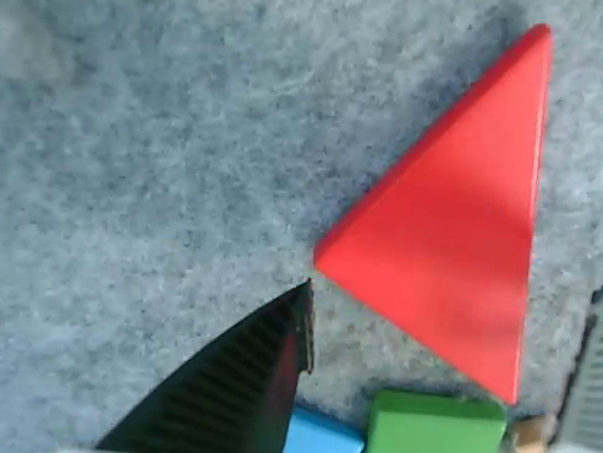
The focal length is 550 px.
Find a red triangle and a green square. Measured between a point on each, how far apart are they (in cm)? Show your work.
Red triangle: pixel (458, 249), depth ≈ 11.9 cm
Green square: pixel (427, 445), depth ≈ 14.9 cm
Offset in the image plane ≈ 5.4 cm
Depth offset = 14.9 - 11.9 = 3.0 cm
Total distance = √(offset in the image plane² + depth offset²) = √(5.4² + 3.0²) = 6.2 cm
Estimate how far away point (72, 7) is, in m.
0.106
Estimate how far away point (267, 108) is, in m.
0.114
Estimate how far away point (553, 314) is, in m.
0.137
